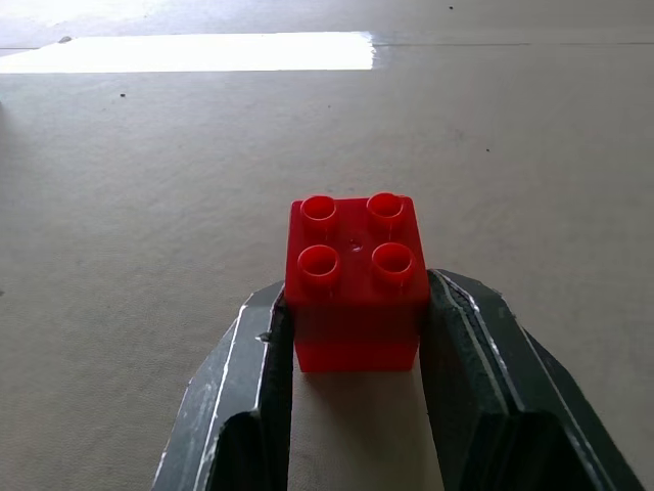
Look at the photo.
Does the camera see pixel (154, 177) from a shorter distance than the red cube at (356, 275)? nope
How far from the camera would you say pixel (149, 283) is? about 12.4 centimeters
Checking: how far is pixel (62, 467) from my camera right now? about 9.1 centimeters
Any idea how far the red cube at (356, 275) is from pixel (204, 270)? about 6.0 centimeters
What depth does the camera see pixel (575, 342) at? about 10.3 centimeters
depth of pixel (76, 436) about 9.5 centimeters
